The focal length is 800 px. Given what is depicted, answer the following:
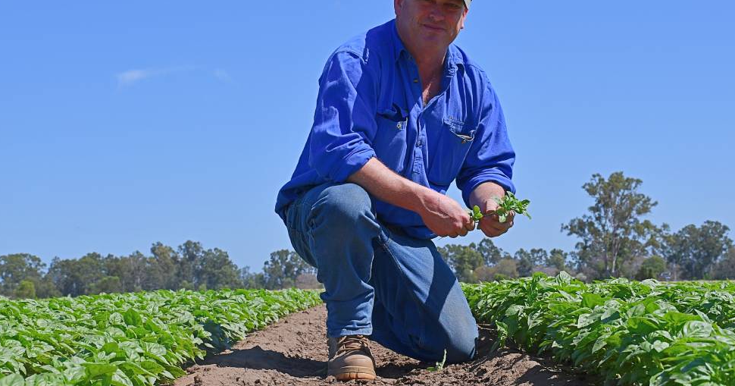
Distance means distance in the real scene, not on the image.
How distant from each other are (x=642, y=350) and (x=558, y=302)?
151 centimetres

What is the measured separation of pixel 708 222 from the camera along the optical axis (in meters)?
77.9

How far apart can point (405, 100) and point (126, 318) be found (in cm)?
230

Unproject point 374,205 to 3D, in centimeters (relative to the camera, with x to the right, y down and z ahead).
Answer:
(4, 7, 462)

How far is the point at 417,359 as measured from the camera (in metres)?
4.99

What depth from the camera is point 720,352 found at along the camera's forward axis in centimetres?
248

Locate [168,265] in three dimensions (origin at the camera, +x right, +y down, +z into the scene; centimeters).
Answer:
(-1587, 581, 6439)

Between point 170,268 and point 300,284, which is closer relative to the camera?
point 300,284

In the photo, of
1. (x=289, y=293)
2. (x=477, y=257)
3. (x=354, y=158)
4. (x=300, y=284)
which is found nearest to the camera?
(x=354, y=158)

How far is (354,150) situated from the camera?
14.0 ft

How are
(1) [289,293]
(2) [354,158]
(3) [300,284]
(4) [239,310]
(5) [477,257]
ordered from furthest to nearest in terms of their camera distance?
1. (5) [477,257]
2. (3) [300,284]
3. (1) [289,293]
4. (4) [239,310]
5. (2) [354,158]

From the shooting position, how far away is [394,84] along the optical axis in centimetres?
470

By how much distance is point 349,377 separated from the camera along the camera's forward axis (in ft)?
14.2

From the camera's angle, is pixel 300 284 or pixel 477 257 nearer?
pixel 300 284

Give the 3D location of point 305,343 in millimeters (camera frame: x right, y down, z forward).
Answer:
(-547, 1329, 7117)

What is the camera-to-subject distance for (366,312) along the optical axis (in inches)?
175

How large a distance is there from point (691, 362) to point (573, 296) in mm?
2210

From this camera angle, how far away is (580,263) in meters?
60.2

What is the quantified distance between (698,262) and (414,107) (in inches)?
3093

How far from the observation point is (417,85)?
4771 millimetres

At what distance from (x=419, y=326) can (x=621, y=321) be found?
65.6 inches

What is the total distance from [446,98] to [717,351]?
270 cm

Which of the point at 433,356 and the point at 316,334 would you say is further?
the point at 316,334
